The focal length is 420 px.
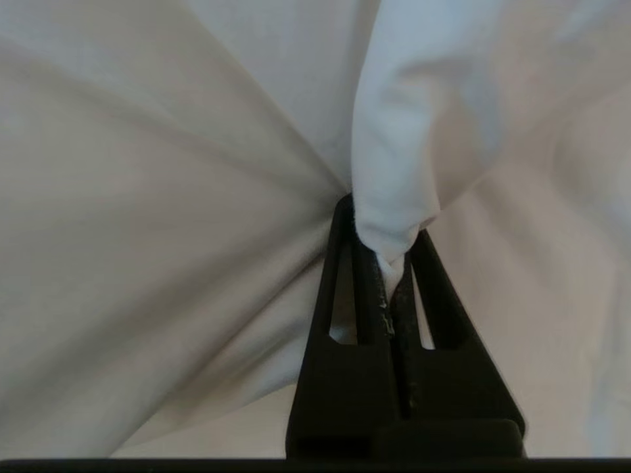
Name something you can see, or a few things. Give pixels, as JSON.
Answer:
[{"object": "duvet", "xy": [394, 164]}]

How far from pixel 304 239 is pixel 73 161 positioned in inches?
2.82

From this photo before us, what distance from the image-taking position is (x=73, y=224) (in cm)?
13.0

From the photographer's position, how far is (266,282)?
14.4cm

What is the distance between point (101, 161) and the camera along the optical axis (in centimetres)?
13.0

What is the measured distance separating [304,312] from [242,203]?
0.042 meters

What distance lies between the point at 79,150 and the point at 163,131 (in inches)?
0.95

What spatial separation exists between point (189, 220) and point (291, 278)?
38mm

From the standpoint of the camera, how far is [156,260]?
134 millimetres

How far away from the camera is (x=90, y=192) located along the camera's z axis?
129 millimetres

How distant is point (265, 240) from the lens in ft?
0.467

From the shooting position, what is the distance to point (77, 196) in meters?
0.128

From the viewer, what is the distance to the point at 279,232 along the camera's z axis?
0.145 metres

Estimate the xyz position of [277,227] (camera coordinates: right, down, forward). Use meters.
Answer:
(-0.013, -0.003, 0.144)

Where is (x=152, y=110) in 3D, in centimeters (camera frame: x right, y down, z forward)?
(-4.8, -3.7, 12.9)
